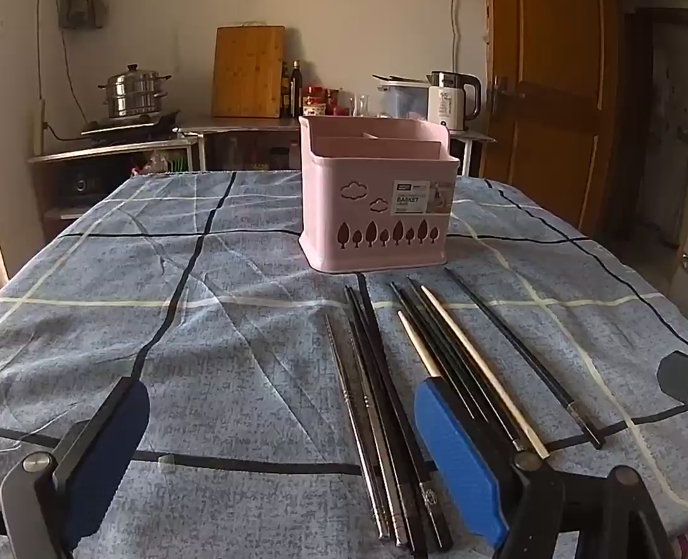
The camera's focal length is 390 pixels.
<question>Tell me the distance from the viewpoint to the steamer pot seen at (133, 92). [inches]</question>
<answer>48.4 in or so.</answer>
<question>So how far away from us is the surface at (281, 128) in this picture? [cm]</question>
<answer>Close to 128.3 cm.</answer>
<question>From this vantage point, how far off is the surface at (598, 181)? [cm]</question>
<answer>162.4 cm, roughly.</answer>
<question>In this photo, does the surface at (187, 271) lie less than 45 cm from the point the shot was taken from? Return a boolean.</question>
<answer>True</answer>
